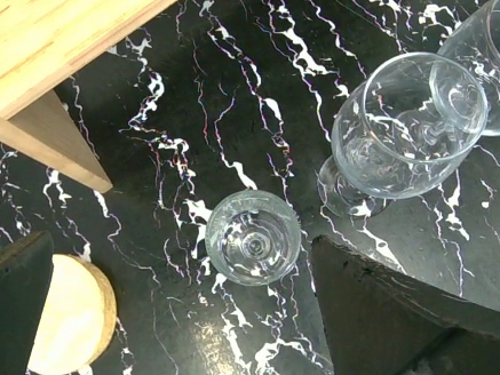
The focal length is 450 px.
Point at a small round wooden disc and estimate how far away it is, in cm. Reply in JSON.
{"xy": [74, 333], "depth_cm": 40.0}
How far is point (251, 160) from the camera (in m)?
0.443
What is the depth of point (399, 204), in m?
0.410
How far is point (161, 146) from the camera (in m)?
0.463
